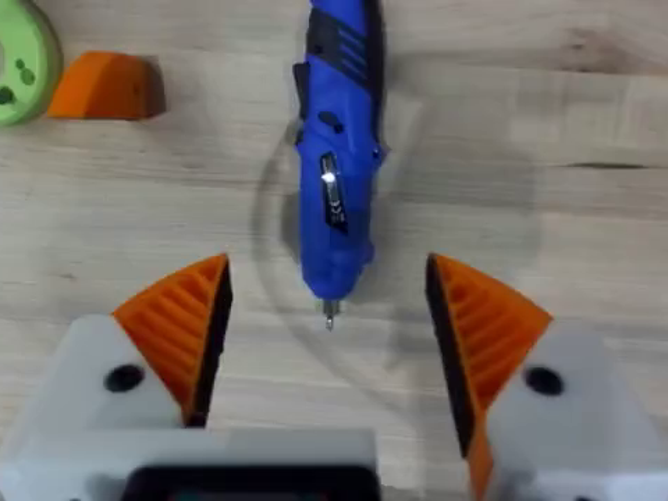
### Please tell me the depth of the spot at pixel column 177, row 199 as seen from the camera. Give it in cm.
About 35.8 cm

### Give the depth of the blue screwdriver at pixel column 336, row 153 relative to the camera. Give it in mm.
About 306 mm

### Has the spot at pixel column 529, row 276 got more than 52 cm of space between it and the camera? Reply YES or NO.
NO

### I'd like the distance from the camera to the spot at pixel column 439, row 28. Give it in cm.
About 32.5 cm

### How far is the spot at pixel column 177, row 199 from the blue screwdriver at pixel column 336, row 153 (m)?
About 0.126 m

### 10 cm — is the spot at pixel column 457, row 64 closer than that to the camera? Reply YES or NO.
NO

